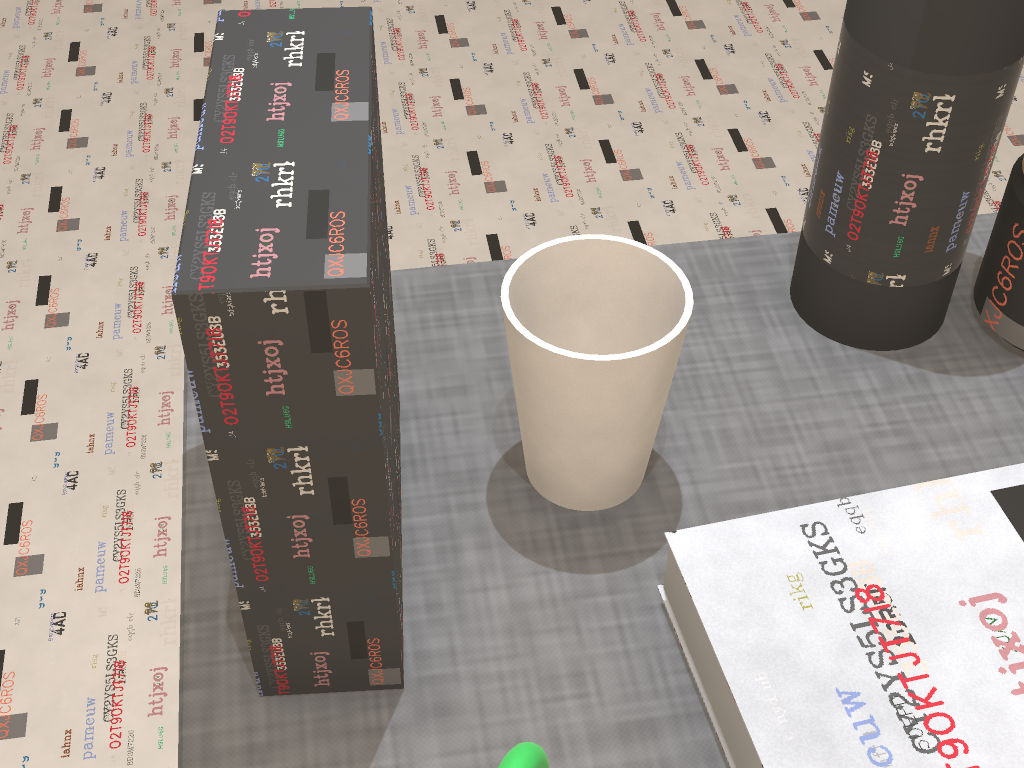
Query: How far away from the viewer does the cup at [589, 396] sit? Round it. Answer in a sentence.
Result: Relative to the camera, the cup at [589, 396] sits at a depth of 52 cm.
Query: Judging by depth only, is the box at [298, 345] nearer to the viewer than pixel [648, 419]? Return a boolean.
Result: true
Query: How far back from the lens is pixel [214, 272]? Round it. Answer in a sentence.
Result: From the viewpoint of this photo, pixel [214, 272] is 38 cm away.
